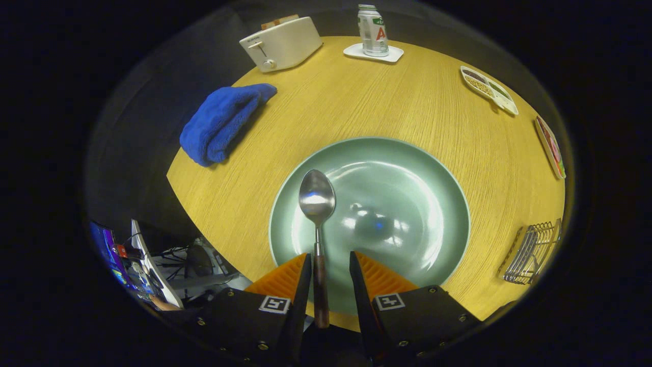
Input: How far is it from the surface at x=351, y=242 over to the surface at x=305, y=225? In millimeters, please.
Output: 53
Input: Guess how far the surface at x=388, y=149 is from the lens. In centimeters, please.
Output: 16.2
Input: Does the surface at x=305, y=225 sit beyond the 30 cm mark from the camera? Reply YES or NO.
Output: NO.
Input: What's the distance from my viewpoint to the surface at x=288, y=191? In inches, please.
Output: 6.8
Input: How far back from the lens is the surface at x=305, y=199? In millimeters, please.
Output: 174
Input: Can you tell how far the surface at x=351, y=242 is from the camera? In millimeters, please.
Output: 164
